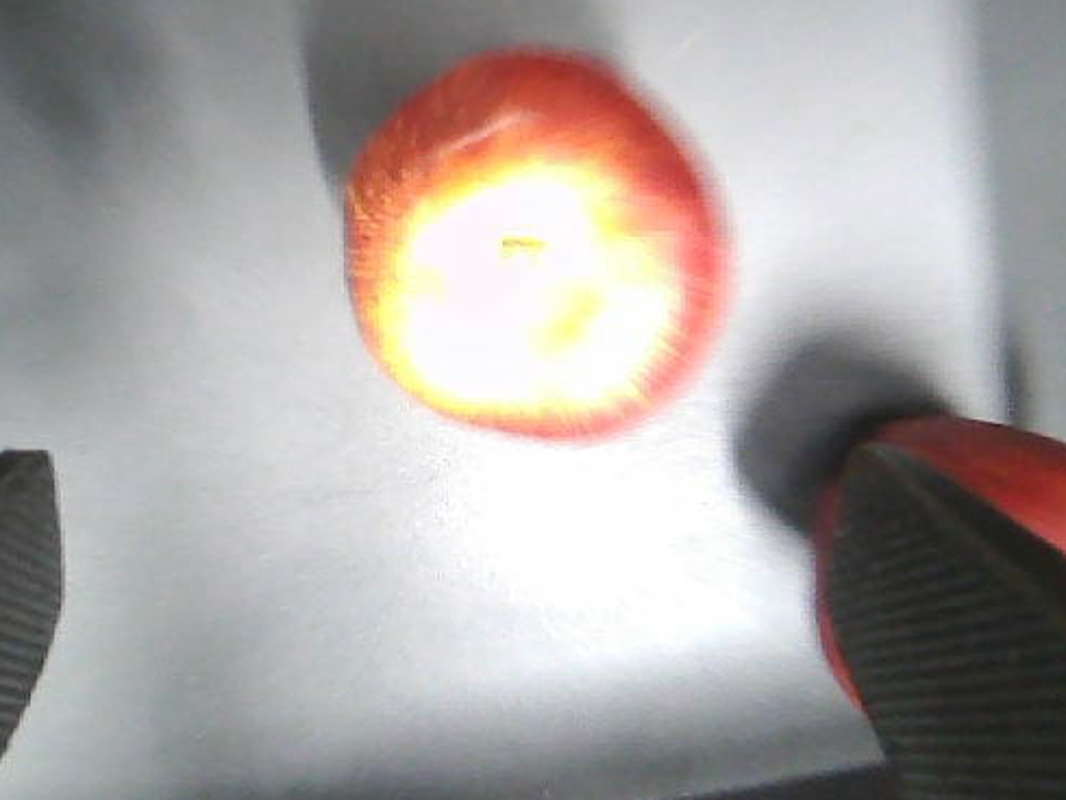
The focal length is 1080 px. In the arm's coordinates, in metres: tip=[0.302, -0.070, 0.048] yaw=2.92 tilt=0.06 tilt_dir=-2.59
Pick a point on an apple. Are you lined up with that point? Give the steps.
Apple: pixel (534, 248)
Spot straight below the gripper: (424, 317)
Offset right in the image ≈ 0.018 m
Offset up in the image ≈ 0.012 m
Image right, in the arm's axes = (cos(yaw), sin(yaw)) = (cos(2.92), sin(2.92)) = (-0.976, 0.220)
Image up, in the arm's axes = (-sin(yaw), cos(yaw)) = (-0.220, -0.976)
Move = offset right × image right + offset up × image up = 0.018 × (-0.976, 0.220) + 0.012 × (-0.220, -0.976) = (-0.020, -0.008) m
New position = tip + move = (0.302, -0.070) + (-0.020, -0.008) = (0.282, -0.078) m
Distance to move = √((-0.020)² + (-0.008)²) = 0.022 m
Lined up (within 0.02 m)? 0.022 ≥ 0.02, so no
